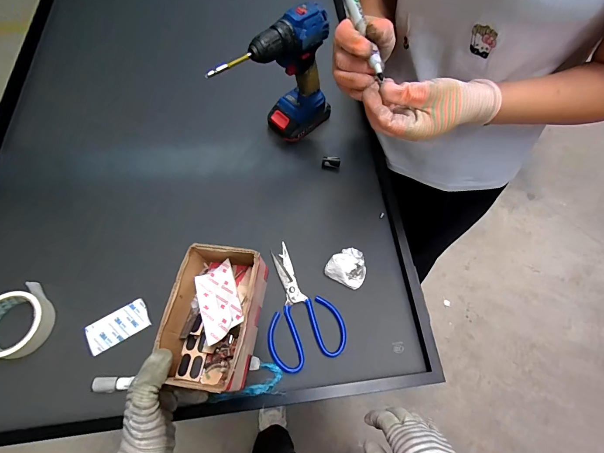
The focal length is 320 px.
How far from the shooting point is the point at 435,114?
36.6cm

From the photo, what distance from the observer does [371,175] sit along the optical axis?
62.1 cm

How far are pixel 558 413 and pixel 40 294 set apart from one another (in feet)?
5.619

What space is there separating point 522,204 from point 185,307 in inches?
68.23

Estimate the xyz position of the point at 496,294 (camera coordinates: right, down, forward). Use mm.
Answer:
(872, 302, 1403)

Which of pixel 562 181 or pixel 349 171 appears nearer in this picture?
pixel 349 171

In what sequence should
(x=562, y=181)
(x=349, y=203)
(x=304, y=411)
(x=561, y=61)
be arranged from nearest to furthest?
(x=561, y=61) < (x=349, y=203) < (x=304, y=411) < (x=562, y=181)

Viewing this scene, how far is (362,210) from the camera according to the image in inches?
23.67

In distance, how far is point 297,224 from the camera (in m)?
0.637

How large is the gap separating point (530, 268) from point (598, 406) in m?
0.573

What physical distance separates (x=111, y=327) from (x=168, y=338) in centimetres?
22.2

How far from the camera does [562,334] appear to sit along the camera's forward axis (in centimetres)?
128.8

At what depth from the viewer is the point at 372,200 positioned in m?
0.600

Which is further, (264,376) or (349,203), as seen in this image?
(349,203)

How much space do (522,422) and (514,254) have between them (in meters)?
0.685

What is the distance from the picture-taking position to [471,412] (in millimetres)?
1227

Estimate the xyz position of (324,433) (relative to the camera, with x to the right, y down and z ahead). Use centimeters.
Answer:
(7.9, 72.3, 112.2)

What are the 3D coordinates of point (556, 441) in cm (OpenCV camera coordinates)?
(97.3, 82.2, 119.7)

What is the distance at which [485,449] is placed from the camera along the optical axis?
118.3cm

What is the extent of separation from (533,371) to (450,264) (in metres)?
0.528

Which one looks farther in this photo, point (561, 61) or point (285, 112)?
point (285, 112)

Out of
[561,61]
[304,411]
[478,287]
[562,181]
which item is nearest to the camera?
[561,61]

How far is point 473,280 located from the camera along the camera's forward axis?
144.8 centimetres
